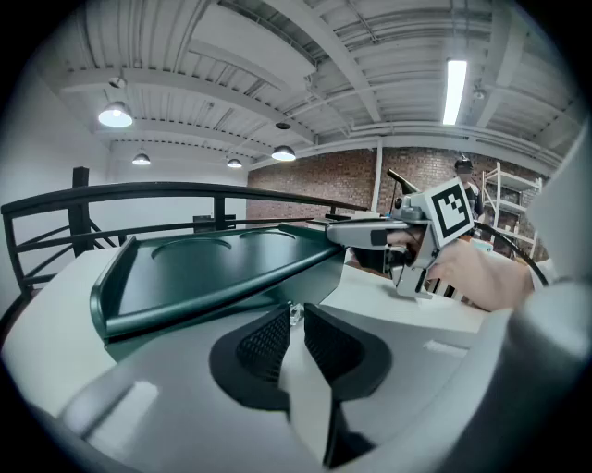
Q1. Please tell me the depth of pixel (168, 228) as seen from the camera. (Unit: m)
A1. ~0.644 metres

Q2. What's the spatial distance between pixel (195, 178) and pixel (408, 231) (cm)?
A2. ~600.7 centimetres

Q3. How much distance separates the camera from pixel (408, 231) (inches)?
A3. ~5.6 inches

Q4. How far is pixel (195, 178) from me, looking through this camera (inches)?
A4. ~167.5 inches

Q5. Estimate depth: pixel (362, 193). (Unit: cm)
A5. ~298.5 centimetres

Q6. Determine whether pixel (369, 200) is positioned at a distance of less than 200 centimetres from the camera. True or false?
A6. false

